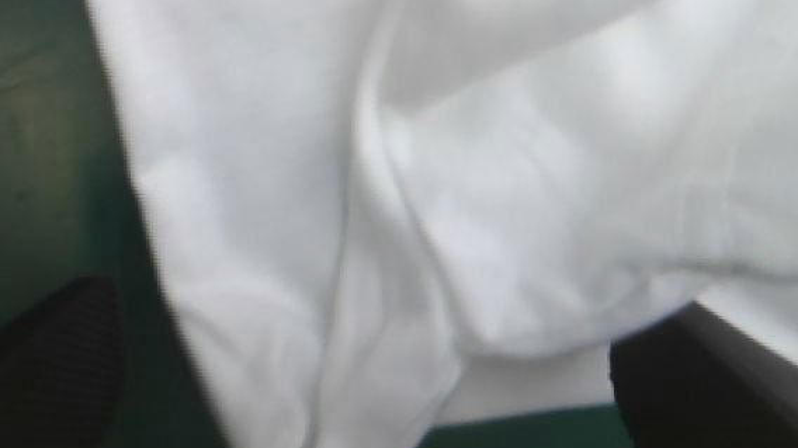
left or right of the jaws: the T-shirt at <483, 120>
Right
